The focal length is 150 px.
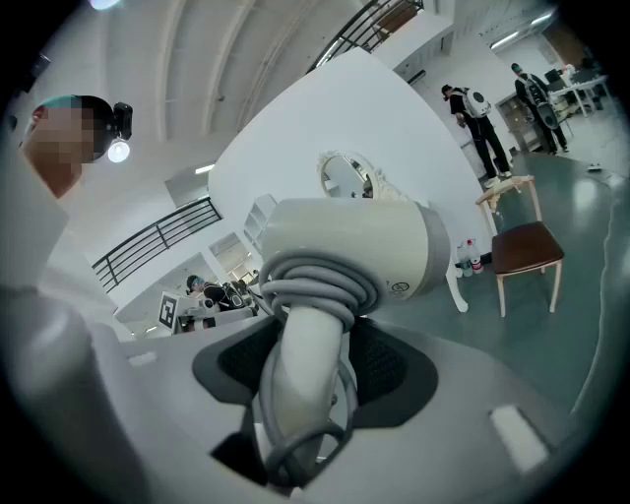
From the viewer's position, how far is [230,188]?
2.626 meters

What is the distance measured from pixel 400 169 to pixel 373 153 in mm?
249

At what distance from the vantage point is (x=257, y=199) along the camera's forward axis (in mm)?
1941

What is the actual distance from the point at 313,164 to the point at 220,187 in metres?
2.584

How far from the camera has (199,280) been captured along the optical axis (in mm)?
1955

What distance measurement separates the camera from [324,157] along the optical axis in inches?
49.27

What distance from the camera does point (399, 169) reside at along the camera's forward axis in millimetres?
989

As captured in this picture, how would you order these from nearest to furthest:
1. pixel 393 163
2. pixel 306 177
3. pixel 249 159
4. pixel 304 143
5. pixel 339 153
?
pixel 393 163 < pixel 339 153 < pixel 304 143 < pixel 306 177 < pixel 249 159

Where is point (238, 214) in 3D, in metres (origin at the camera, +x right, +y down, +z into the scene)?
(-1.630, -0.756, 2.988)

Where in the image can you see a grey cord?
[317,281]

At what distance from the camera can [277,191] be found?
75.60 inches

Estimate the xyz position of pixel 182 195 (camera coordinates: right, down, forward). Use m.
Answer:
(-4.232, -1.727, 3.724)

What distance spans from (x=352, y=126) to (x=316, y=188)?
2.328 ft

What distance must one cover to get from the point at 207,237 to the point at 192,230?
20.28 inches

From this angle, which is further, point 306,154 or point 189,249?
point 189,249

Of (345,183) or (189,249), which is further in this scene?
(189,249)

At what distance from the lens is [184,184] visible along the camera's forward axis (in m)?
3.840

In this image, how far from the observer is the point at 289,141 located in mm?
1363
